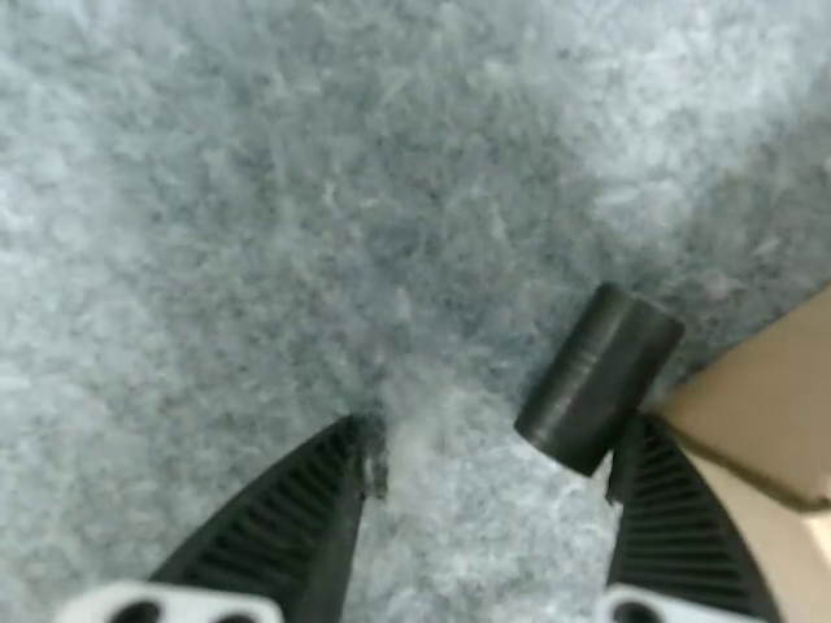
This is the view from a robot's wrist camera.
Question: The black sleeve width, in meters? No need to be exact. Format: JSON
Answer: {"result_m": 0.02}

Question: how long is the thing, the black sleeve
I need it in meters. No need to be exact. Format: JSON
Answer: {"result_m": 0.03}

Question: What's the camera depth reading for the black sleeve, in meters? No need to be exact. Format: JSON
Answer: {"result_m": 0.11}

